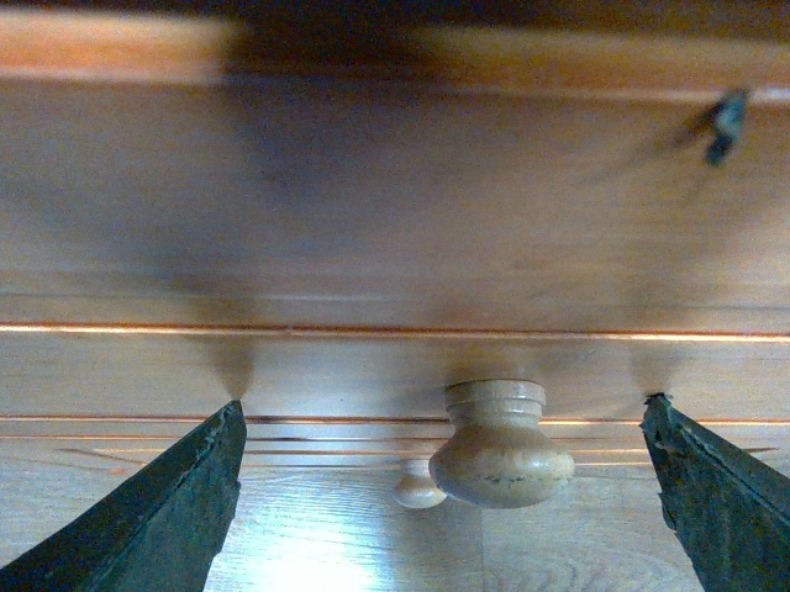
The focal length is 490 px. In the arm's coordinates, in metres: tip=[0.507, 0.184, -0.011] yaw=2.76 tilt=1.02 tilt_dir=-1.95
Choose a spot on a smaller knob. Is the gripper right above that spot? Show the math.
Smaller knob: at (419, 492)
Going straight down, the gripper lands at: (434, 412)
Gap right in the image ≈ 0.005 m, ignoring height (the point only appears left of the landing spot because of the viewpoint)
Gap up in the image ≈ 0.001 m
Image right, in the arm's axes = (cos(yaw), sin(yaw)) = (cos(2.76), sin(2.76)) = (-0.928, 0.372)
Image up, in the arm's axes = (-sin(yaw), cos(yaw)) = (-0.372, -0.928)
Move = gap right × image right + gap up × image up = 0.005 × (-0.928, 0.372) + 0.001 × (-0.372, -0.928) = (-0.005, 0.001) m
Goal = tip + move = (0.507, 0.184) + (-0.005, 0.001) = (0.502, 0.185) m
Distance to move = √((-0.005)² + 0.001²) = 0.005 m
Lined up (within 0.02 m)? 0.005 < 0.02, so yes
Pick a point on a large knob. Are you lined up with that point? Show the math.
Large knob: at (500, 445)
Going straight down, the gripper lands at: (434, 412)
Gap right in the image ≈ 0.009 m
Gap up in the image ≈ -0.010 m
Image right, in the arm's axes = (cos(yaw), sin(yaw)) = (cos(2.76), sin(2.76)) = (-0.928, 0.372)
Image up, in the arm's axes = (-sin(yaw), cos(yaw)) = (-0.372, -0.928)
Move = gap right × image right + gap up × image up = 0.009 × (-0.928, 0.372) + (-0.010) × (-0.372, -0.928) = (-0.005, 0.013) m
Goal = tip + move = (0.507, 0.184) + (-0.005, 0.013) = (0.502, 0.197) m
Distance to move = √((-0.005)² + 0.013²) = 0.014 m
Lined up (within 0.02 m)? 0.014 < 0.02, so yes
